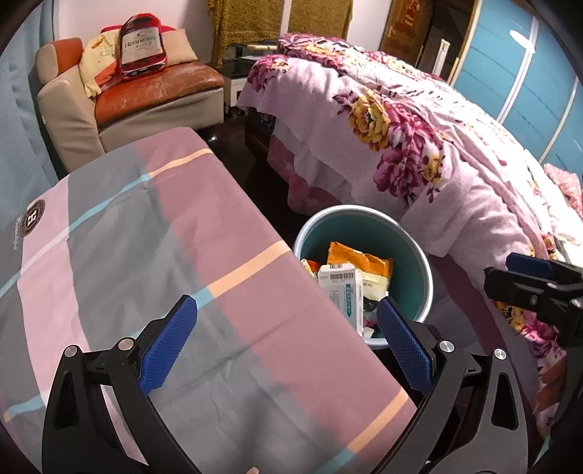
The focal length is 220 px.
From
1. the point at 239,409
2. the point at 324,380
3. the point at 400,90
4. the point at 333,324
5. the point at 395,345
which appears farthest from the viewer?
the point at 400,90

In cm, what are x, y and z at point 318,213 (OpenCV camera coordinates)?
(5.2, -3.7, 34.6)

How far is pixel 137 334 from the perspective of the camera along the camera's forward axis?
166 mm

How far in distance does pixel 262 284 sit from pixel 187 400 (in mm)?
136

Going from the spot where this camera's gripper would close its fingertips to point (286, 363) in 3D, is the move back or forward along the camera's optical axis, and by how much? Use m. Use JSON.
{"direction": "forward", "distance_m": 0.046}

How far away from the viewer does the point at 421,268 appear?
32.7 centimetres

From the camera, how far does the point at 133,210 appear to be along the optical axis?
243 mm

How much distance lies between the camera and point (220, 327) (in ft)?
0.61

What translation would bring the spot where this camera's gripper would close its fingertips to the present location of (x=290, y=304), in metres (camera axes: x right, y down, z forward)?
(0.005, 0.030, 0.079)

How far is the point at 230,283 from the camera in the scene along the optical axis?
21.2 cm

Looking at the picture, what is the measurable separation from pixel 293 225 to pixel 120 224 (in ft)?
2.43

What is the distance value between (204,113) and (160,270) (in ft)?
3.34

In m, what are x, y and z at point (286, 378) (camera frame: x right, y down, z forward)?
(0.001, 0.124, 0.168)

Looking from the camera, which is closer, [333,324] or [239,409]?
[239,409]

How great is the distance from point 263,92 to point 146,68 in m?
0.81

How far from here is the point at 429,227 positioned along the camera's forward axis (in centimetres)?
33.8

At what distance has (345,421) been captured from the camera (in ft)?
0.48

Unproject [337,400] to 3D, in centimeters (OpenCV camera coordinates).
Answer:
(4.8, 14.8, 16.0)

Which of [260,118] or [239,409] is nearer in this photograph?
[239,409]

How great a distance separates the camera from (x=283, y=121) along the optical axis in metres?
0.57

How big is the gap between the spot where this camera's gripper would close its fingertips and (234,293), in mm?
93

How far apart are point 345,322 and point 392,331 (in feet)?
0.40

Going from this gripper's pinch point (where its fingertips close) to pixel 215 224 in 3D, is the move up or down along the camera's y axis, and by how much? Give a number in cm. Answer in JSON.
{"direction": "up", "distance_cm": 5.0}

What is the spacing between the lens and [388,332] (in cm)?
9.3

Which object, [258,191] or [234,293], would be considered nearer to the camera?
[234,293]

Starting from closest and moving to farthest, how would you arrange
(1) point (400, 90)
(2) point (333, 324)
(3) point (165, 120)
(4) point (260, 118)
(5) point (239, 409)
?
(5) point (239, 409), (2) point (333, 324), (1) point (400, 90), (4) point (260, 118), (3) point (165, 120)

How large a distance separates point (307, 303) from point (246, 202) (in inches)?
5.66
